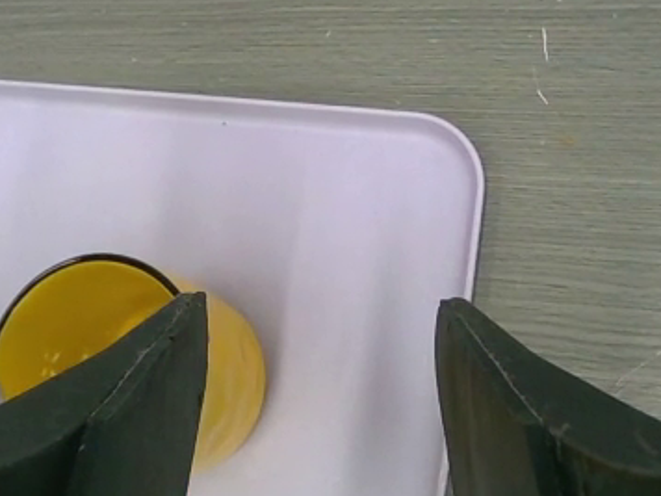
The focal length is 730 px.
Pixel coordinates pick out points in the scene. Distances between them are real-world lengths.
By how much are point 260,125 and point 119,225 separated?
0.087 m

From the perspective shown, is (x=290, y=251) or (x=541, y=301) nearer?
(x=541, y=301)

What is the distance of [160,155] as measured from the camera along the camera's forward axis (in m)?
0.370

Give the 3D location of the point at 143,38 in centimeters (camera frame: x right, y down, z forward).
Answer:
(-10.0, -11.3, 38.8)

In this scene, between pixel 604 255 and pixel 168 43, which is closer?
pixel 604 255

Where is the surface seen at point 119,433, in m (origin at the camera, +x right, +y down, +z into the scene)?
(-0.026, 0.022, 0.089)

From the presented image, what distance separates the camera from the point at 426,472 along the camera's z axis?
313mm

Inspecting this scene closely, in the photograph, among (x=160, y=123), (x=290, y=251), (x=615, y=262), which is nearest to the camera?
(x=615, y=262)

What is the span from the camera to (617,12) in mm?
335

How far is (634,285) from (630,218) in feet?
0.096

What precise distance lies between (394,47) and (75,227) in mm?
185

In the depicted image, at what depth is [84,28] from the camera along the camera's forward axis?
39.8 centimetres

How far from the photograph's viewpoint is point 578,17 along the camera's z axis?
0.339 meters

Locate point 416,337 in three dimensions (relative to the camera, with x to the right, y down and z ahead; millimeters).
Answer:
(38, 39, 325)

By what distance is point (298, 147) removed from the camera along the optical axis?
355 millimetres

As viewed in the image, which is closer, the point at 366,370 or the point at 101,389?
the point at 101,389

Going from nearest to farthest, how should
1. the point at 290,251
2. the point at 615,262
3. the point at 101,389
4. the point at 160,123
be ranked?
the point at 101,389, the point at 615,262, the point at 290,251, the point at 160,123

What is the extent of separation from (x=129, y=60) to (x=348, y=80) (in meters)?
0.122

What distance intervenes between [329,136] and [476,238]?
0.287 ft

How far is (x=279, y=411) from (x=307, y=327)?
0.129 ft

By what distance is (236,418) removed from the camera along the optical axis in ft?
1.024

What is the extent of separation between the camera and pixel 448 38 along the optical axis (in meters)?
0.351

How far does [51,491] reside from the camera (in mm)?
68
